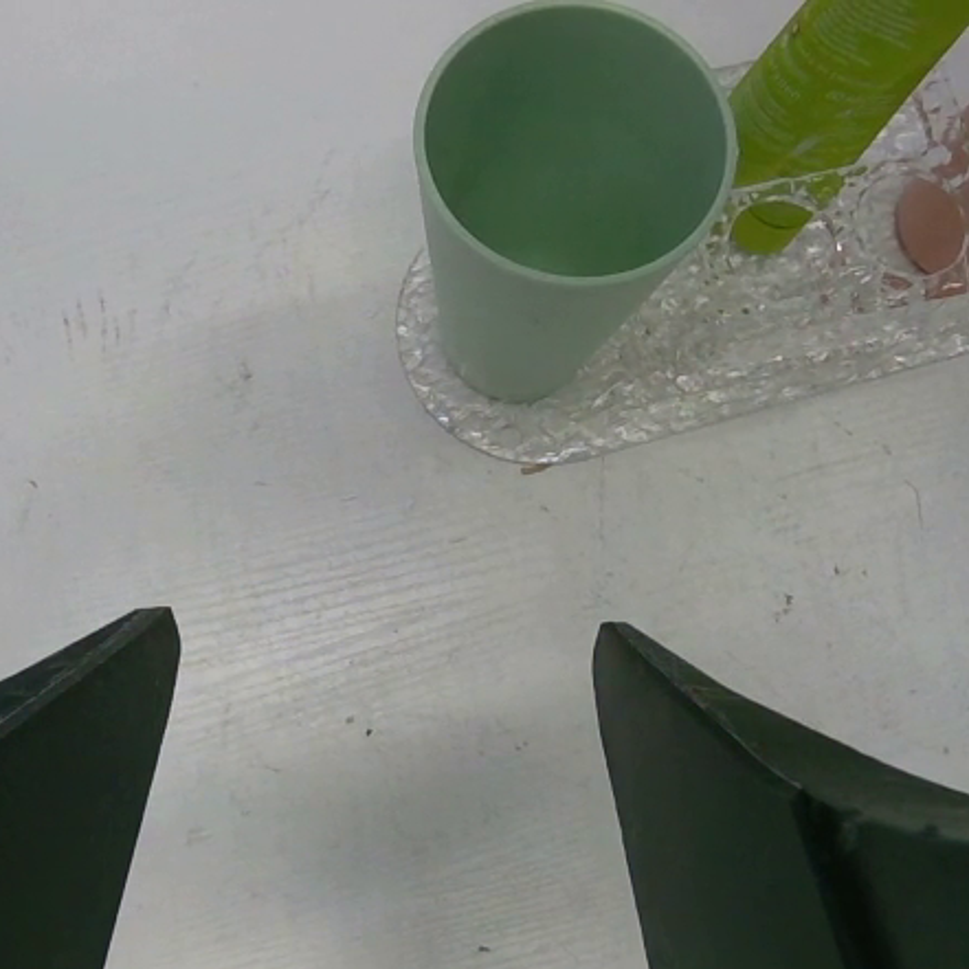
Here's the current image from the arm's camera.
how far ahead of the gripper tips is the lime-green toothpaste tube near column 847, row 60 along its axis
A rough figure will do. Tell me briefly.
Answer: Around 187 millimetres forward.
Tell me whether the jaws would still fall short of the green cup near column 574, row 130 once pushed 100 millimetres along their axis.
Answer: Yes
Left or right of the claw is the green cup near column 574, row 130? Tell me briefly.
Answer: My answer: right.
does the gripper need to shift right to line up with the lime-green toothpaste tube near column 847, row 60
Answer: Yes
